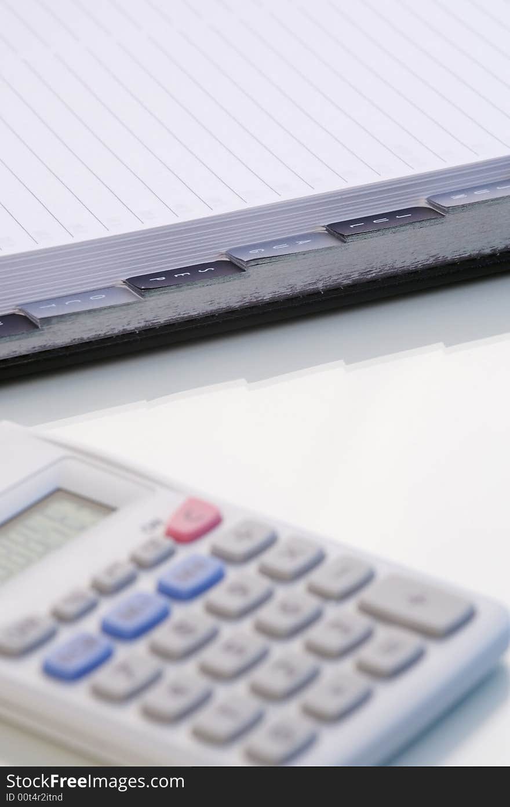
Operator: how long is the blue calculator button at (77, 656)
Robot: It's 1.1 centimetres long.
Operator: How far into the scene is the red calculator button at (193, 520), counting from the camera?
Robot: About 28.6 centimetres.
Operator: Longest visible extent of the large plus key?
Robot: 1.6 centimetres or so.
